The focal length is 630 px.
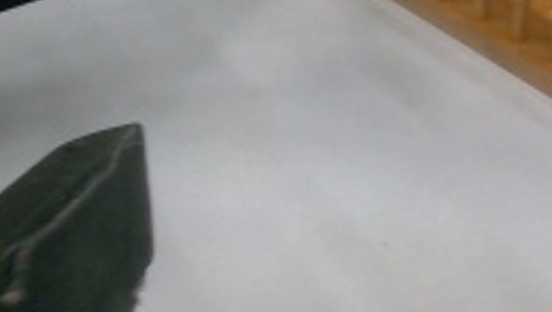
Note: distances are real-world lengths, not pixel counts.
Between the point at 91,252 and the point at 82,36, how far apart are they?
391 millimetres

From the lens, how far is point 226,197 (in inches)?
12.31

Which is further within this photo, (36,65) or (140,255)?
(36,65)

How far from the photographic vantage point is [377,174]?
1.007ft

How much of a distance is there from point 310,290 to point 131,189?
19.0 cm

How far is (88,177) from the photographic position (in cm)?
7.8

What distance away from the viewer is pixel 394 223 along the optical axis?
0.932 feet

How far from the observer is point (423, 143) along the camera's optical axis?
12.54 inches

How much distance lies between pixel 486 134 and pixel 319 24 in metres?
0.15

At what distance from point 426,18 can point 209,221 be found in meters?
0.20

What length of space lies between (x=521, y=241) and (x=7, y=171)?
0.865ft

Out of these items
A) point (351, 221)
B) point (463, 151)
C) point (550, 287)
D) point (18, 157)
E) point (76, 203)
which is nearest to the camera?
point (76, 203)

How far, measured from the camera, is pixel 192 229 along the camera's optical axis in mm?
301

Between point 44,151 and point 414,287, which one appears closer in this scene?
point 414,287

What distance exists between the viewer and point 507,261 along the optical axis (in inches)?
10.23

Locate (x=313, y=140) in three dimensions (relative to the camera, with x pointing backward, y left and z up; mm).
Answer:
(-332, -21, 9)

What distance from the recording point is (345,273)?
27.0 centimetres

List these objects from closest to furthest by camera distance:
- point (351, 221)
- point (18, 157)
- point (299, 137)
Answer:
point (351, 221)
point (299, 137)
point (18, 157)

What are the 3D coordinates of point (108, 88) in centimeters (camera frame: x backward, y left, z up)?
(-39.4, 10.0, 4.2)

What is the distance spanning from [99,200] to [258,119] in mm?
274

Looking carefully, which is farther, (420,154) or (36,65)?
(36,65)

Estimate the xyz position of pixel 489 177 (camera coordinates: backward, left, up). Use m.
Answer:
(-0.294, -0.104, -0.011)

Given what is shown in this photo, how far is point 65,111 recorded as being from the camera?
0.38m
